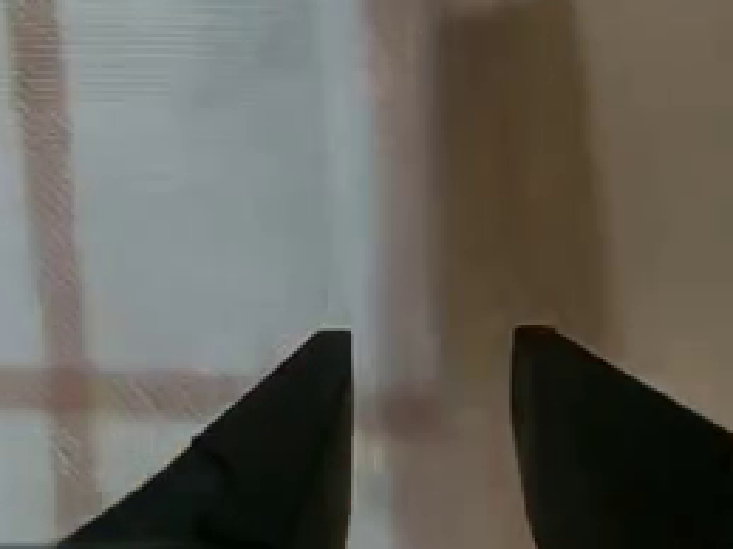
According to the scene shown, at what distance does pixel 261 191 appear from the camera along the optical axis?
0.125 meters

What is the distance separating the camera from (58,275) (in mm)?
130

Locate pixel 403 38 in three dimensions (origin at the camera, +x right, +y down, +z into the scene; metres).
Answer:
(0.005, -0.031, 0.118)

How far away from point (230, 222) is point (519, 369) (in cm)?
4.6

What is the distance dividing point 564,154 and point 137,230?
59mm

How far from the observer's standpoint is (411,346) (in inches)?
5.10

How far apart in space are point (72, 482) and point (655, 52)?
10.3 cm

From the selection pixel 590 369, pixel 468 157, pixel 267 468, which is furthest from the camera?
pixel 468 157

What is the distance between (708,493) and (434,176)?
0.064 m

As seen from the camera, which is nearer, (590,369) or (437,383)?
(590,369)

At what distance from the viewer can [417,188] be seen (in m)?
0.124

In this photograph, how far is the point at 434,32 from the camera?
0.388 ft

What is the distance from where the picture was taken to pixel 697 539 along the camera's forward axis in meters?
0.064

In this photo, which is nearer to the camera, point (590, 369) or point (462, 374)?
point (590, 369)

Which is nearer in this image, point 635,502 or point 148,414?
point 635,502

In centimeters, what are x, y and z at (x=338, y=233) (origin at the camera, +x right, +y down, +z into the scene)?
(-0.4, -0.6, 12.6)

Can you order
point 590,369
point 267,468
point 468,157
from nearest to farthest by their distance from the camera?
point 267,468 < point 590,369 < point 468,157

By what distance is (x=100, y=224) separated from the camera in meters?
0.127

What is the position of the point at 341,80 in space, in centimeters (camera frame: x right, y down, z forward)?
(-0.3, -2.6, 12.0)

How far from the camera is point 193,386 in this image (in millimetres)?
133

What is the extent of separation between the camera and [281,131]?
123mm

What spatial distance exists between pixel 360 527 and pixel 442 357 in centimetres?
2.9

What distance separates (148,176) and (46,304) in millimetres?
24
